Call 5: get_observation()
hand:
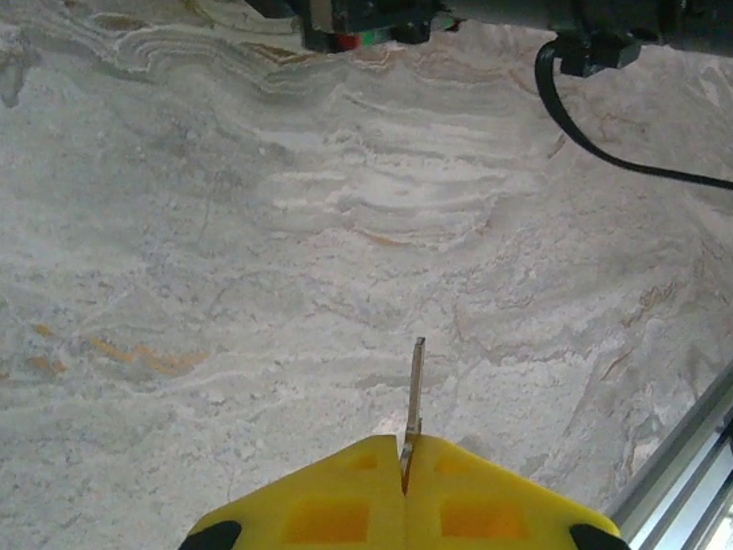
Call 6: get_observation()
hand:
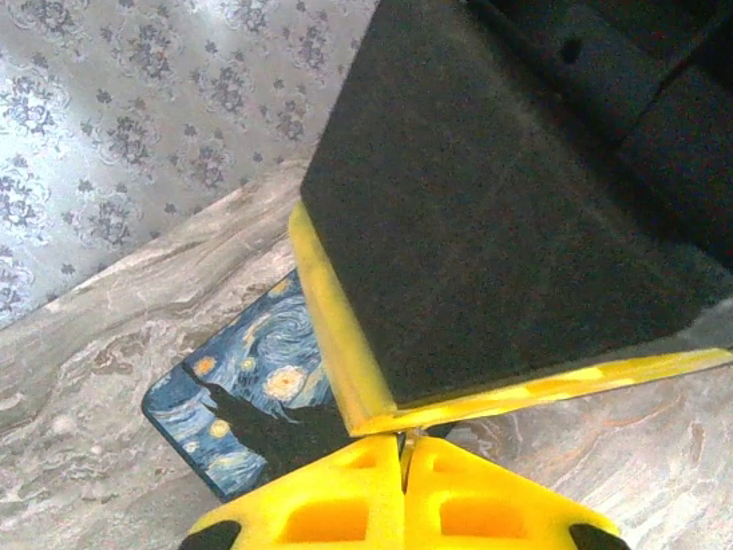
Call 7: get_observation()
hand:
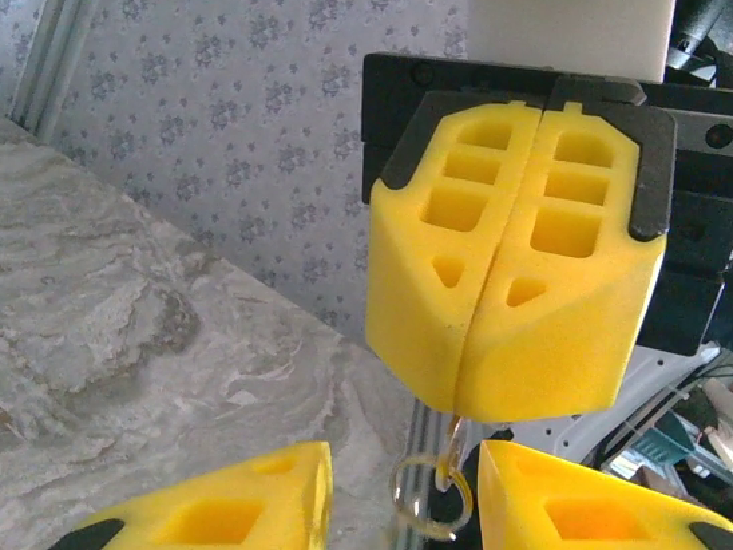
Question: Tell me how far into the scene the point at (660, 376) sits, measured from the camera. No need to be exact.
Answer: It's roughly 17 inches from the lens.

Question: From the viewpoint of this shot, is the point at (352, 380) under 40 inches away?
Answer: Yep

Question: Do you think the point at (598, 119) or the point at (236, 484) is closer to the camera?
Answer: It looks like the point at (236, 484) is nearer.

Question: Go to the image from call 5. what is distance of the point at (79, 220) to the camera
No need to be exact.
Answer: I'd say 6 inches.

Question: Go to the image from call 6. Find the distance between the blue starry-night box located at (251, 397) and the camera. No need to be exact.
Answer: Looks like 11 inches.

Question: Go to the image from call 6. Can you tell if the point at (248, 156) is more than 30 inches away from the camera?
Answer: Nope

